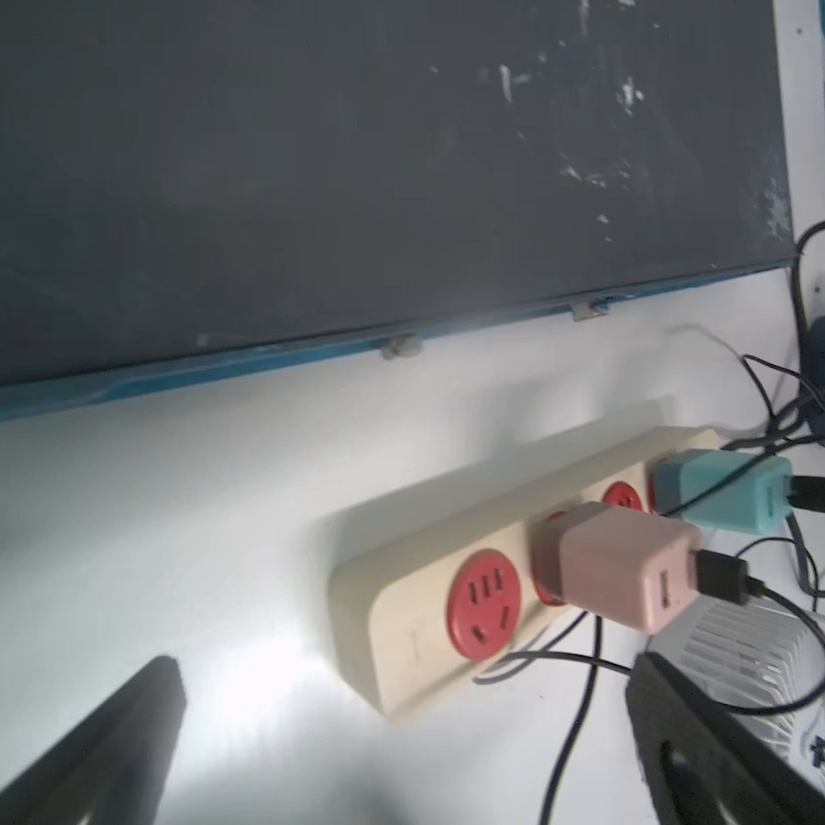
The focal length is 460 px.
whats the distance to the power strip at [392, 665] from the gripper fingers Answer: 60 millimetres
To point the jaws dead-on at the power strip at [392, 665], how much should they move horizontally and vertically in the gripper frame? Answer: left by 4 millimetres / down by 48 millimetres
